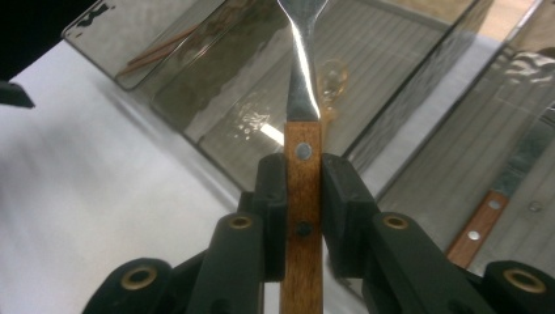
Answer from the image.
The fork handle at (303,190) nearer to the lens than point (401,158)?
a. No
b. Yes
b.
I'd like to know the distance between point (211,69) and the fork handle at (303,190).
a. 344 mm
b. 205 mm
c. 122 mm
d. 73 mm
b.
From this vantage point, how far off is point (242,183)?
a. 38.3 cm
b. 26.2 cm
b.
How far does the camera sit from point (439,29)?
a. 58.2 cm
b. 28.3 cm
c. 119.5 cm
b.
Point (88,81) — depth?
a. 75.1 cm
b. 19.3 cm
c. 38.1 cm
c.
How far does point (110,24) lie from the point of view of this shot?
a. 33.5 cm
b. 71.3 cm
a.
